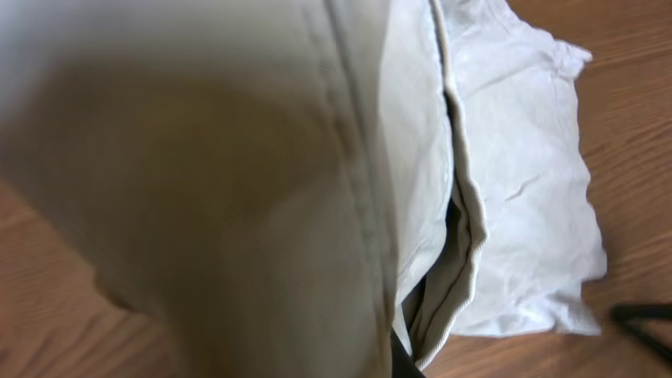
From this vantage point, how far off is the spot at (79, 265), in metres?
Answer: 0.268 metres from the camera.
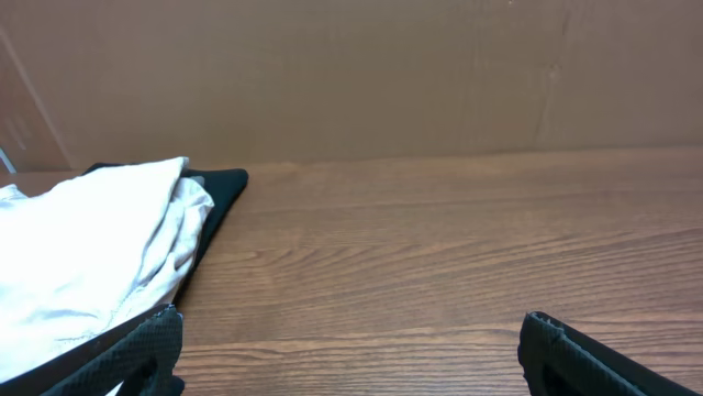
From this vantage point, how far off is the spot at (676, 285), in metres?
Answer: 0.346 metres from the camera.
